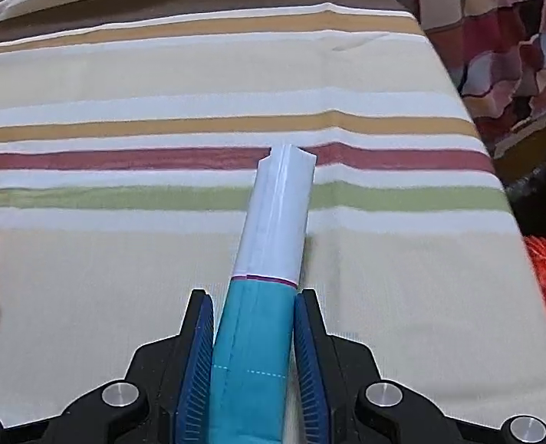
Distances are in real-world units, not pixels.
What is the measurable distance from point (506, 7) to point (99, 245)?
1.817 ft

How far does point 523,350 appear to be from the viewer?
12.8 centimetres

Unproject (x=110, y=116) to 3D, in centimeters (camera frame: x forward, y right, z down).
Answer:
(21.3, -7.8, -5.0)

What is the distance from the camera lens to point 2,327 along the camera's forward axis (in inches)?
5.78

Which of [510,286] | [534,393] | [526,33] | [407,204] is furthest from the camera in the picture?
[526,33]

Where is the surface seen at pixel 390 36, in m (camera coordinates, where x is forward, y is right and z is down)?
(0.237, 0.065, -0.099)

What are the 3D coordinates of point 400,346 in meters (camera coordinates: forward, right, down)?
(0.134, 0.038, 0.037)

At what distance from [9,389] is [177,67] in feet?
0.570

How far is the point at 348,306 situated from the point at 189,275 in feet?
0.175

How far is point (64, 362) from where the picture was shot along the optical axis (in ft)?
0.455

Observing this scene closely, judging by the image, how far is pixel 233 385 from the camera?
0.360 feet

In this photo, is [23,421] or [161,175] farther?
[161,175]

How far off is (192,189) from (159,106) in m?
0.057

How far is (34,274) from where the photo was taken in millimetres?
161

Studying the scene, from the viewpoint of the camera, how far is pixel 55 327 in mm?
147

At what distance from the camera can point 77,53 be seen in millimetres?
255

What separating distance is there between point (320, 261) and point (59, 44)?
22.3 centimetres

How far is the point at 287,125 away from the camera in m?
0.197

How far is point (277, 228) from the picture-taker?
0.430ft

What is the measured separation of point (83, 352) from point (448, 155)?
0.153 meters

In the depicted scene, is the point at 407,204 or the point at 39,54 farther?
the point at 39,54

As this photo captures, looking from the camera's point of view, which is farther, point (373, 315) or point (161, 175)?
point (161, 175)

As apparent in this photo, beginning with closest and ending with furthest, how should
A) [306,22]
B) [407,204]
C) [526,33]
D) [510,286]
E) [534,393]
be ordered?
1. [534,393]
2. [510,286]
3. [407,204]
4. [306,22]
5. [526,33]
